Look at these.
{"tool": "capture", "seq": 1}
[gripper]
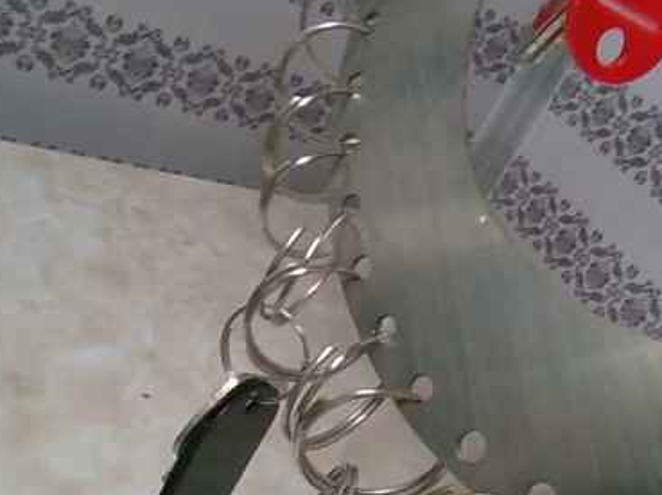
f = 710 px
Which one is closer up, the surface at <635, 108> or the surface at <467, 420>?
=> the surface at <467, 420>
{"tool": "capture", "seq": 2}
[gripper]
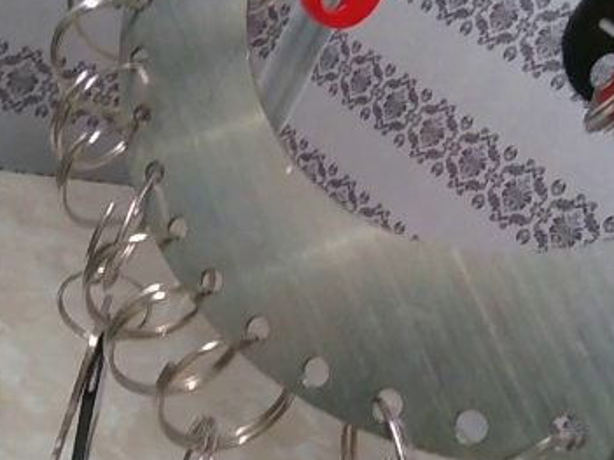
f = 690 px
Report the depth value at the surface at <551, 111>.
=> around 65.2 centimeters
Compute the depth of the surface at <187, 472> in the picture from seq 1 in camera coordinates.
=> around 11.9 centimeters
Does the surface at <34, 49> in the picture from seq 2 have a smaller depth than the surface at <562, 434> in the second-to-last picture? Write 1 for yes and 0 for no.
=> 0
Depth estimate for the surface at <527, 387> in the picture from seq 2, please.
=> around 8.5 centimeters
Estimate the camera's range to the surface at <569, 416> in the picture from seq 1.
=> around 7.7 centimeters
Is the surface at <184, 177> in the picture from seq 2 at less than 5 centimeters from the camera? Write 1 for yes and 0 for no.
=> 0
